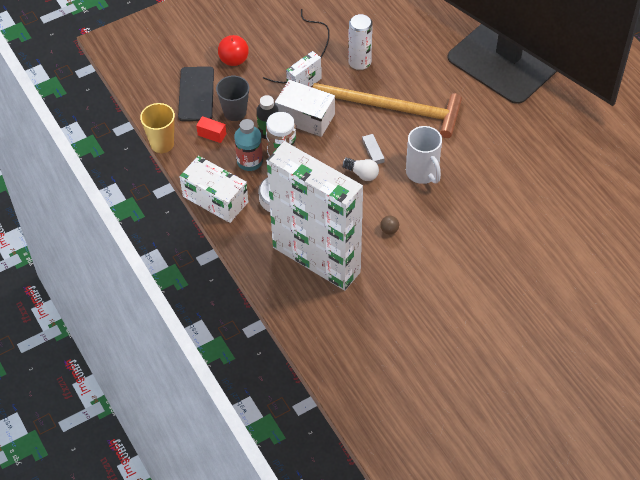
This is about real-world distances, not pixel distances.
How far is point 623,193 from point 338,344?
0.716 metres

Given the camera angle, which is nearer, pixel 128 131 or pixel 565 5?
pixel 565 5

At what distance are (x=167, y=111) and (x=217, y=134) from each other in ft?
0.395

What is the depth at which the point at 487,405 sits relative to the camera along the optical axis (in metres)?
2.481

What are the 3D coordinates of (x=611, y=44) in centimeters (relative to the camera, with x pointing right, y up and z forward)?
(60.5, 40.6, 267.3)

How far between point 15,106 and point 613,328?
1245mm

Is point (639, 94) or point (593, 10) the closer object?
point (593, 10)

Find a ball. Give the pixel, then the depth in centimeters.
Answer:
(389,225), 267.9 centimeters

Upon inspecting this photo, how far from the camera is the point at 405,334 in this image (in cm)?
257.2

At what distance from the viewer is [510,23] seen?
2863 mm

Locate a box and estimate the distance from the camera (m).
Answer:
(305,70), 2.882 m

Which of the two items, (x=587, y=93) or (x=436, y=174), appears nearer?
(x=436, y=174)

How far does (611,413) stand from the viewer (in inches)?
97.19

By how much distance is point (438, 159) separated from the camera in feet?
8.993

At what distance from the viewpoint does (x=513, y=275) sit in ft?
8.688

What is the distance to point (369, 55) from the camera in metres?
2.940

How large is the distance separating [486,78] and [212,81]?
2.052ft

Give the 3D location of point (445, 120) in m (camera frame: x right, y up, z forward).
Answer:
(0.278, 0.264, 2.851)

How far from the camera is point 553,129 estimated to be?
286.5 centimetres
